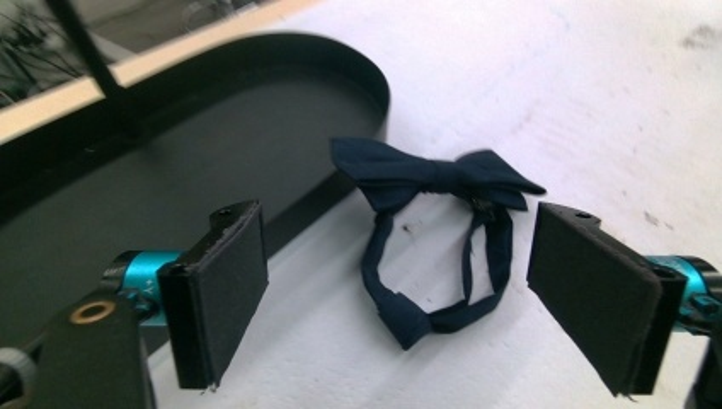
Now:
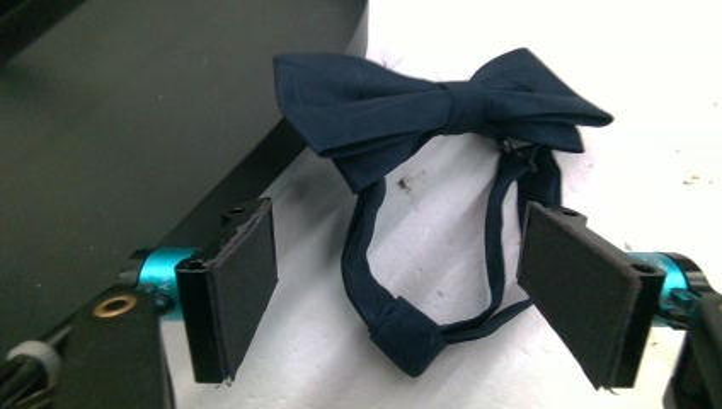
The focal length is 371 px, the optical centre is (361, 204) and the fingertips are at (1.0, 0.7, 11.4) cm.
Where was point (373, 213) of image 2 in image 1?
[384, 238]
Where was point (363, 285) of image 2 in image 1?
[375, 284]
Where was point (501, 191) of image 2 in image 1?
[473, 234]
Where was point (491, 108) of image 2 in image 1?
[462, 175]
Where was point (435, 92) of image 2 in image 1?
[426, 163]
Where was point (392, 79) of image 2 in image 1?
[400, 154]
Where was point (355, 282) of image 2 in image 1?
[369, 277]
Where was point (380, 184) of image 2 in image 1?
[390, 220]
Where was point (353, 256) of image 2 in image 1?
[369, 262]
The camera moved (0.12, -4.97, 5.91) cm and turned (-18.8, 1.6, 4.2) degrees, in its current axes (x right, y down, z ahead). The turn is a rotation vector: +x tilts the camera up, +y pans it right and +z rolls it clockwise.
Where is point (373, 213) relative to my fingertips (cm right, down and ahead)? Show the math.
In image 1: (384, 238)
Lens distortion: small
With the camera's turn undone = (384, 238) rotated by (18.8, -1.6, -4.2) degrees = (372, 113)
Shift in y = 113 − 213 = -100 px
Pixels from centre = 113 − 204 = -91 px
Depth = (focal length × move down − pixels from centre × move ahead) ÷ shift = (371 × (-4.97) − (-91) × 5.91) ÷ (-100) = (-1843.87 − (-537.81)) ÷ (-100) = -1306.06 ÷ (-100) = 13.1 cm
Right of the camera = (x − centre x) × depth ÷ focal length = (373 − 361) × 13.1 ÷ 371 = 0.4 cm
Down from the camera = (y − centre y) × depth ÷ focal length = (213 − 204) × 13.1 ÷ 371 = 0.3 cm
Offset = (right, down, depth) − fingertips = (0.4, 0.3, 13.1) − (1.0, 0.7, 11.4) = (-0.6, -0.4, 1.7) cm
Is that point where the fingertips would close? no
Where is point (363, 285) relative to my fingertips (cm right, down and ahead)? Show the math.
In image 1: (375, 284)
Lens distortion: small
With the camera's turn undone = (375, 284) rotated by (18.8, -1.6, -4.2) degrees = (366, 160)
Shift in y = 160 − 285 = -125 px
Pixels from centre = 160 − 204 = -44 px
Depth = (focal length × move down − pixels from centre × move ahead) ÷ shift = (371 × (-4.97) − (-44) × 5.91) ÷ (-125) = (-1843.87 − (-260.04)) ÷ (-125) = -1583.83 ÷ (-125) = 12.7 cm
Right of the camera = (x − centre x) × depth ÷ focal length = (363 − 361) × 12.7 ÷ 371 = 0.1 cm
Down from the camera = (y − centre y) × depth ÷ focal length = (285 − 204) × 12.7 ÷ 371 = 2.8 cm
Offset = (right, down, depth) − fingertips = (0.1, 2.8, 12.7) − (1.0, 0.7, 11.4) = (-0.9, 2.1, 1.3) cm
Is that point where the fingertips would close? no
